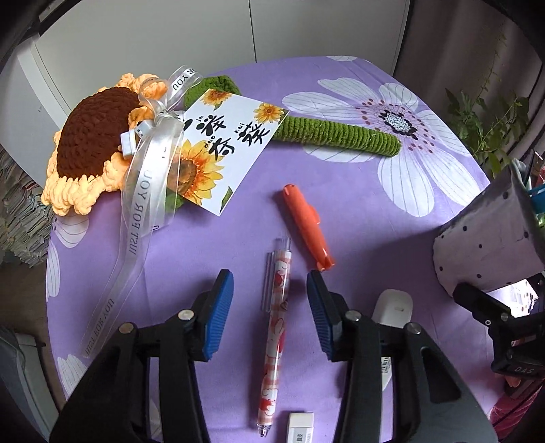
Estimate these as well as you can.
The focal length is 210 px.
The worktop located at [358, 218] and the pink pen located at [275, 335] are 103 millimeters apart.
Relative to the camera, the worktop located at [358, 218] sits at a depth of 151 millimeters.
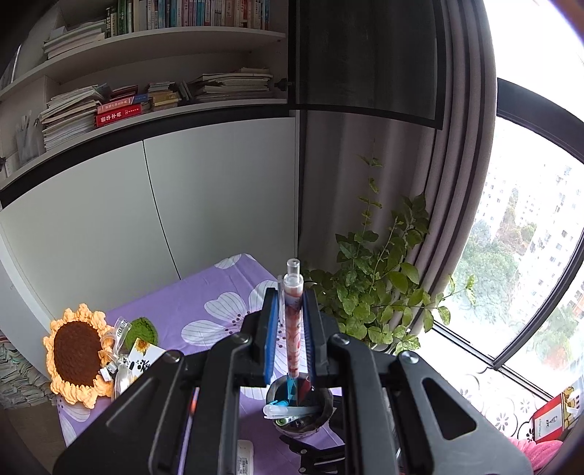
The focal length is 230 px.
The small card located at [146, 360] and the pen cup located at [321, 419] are 279 millimeters apart.
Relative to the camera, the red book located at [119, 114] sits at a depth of 373 millimeters.
